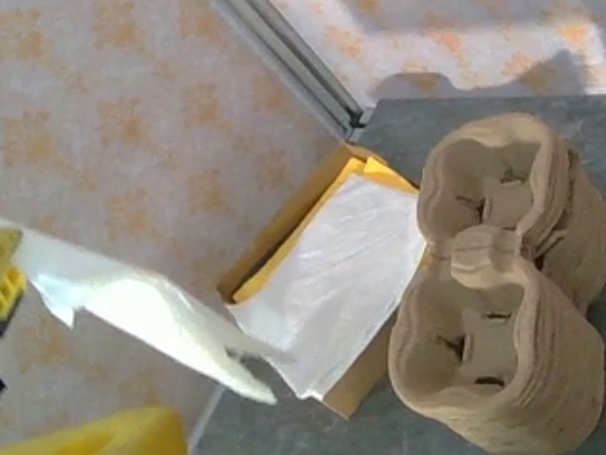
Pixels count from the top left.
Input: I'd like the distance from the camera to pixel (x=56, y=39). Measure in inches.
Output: 28.5 in
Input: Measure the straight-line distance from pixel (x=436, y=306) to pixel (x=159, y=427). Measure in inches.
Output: 17.1 in
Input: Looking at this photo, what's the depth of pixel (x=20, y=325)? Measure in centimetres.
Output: 73.5 cm
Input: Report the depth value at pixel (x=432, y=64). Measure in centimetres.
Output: 79.3 cm
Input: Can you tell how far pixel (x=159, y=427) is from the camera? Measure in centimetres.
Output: 9.1 cm
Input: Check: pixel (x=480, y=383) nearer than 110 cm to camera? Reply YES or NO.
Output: YES
